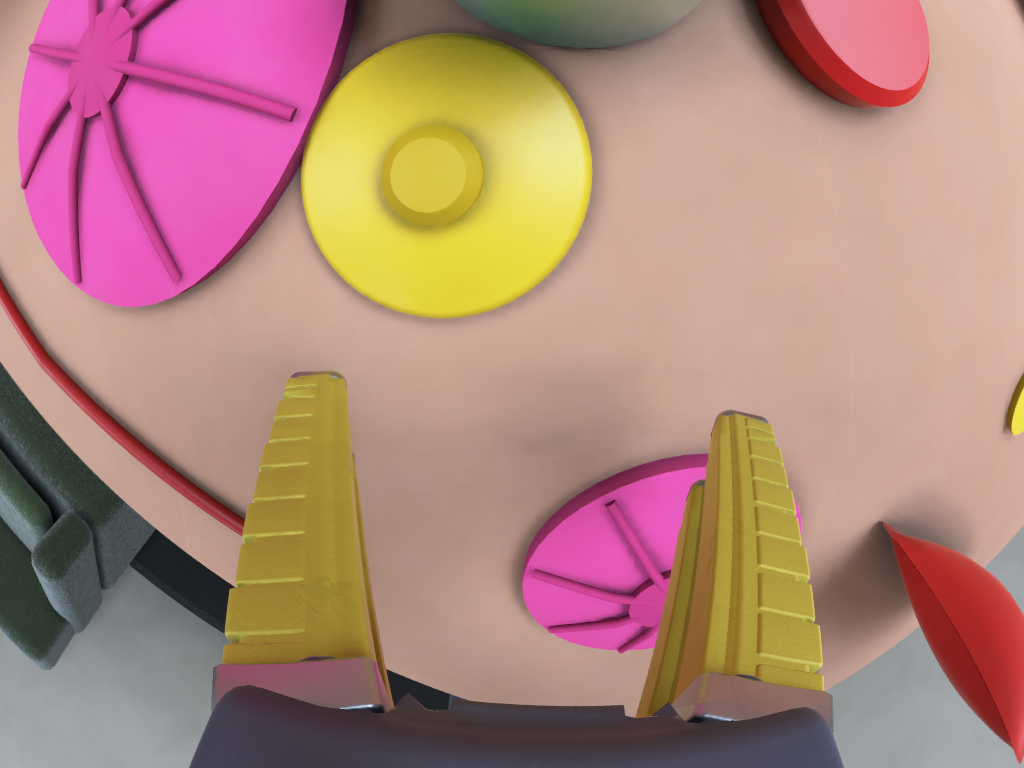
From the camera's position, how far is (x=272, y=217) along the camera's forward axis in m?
0.15

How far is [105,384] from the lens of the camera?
0.651 ft

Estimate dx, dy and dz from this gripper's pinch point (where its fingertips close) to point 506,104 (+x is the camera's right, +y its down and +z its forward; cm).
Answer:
(-0.8, -11.9, -1.6)

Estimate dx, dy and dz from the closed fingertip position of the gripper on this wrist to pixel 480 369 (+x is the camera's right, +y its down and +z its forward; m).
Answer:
(-0.020, -0.027, 0.040)

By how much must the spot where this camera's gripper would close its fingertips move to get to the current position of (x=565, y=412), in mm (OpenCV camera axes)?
(18, -8, 48)

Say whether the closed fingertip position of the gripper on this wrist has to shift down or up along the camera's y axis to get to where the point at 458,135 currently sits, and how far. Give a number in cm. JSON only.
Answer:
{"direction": "up", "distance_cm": 10.4}

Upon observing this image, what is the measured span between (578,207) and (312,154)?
0.341 ft

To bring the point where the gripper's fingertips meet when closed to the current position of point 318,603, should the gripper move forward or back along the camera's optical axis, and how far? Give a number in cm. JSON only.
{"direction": "back", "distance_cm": 8.7}

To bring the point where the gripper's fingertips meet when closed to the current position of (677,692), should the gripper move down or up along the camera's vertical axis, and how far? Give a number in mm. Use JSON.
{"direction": "down", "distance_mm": 33}

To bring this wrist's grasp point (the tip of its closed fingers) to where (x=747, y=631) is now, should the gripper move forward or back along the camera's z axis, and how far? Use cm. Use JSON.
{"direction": "back", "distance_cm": 8.7}

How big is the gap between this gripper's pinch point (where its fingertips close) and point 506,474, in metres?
0.07

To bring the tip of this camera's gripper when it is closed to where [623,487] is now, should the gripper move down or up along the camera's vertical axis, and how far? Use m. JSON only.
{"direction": "down", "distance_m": 0.029}

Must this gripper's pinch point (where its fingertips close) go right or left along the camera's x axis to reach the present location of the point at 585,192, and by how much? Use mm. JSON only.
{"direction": "right", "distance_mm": 21}

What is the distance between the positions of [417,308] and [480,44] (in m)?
0.10

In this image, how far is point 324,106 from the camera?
12.9cm

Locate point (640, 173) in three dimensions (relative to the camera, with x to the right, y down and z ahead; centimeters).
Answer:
(4.9, -8.0, 14.5)

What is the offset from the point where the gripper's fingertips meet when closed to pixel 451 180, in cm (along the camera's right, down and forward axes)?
(-2.6, -8.8, -1.5)

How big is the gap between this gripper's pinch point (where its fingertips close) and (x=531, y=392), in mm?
47

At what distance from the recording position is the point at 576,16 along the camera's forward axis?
92 mm

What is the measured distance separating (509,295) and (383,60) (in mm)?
104
